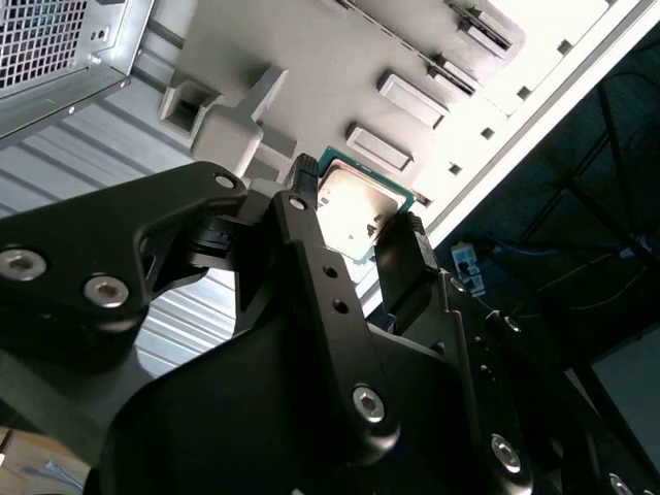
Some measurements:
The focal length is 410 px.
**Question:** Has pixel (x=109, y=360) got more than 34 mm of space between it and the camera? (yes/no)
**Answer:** yes

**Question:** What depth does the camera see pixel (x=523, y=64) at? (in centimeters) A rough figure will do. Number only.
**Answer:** 31

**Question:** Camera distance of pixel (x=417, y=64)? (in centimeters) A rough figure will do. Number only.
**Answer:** 31

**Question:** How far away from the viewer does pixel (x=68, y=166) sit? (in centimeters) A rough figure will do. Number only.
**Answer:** 37

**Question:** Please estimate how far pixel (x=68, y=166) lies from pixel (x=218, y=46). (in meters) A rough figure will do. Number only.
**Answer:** 0.19

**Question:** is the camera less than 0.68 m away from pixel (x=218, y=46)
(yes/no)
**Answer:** yes

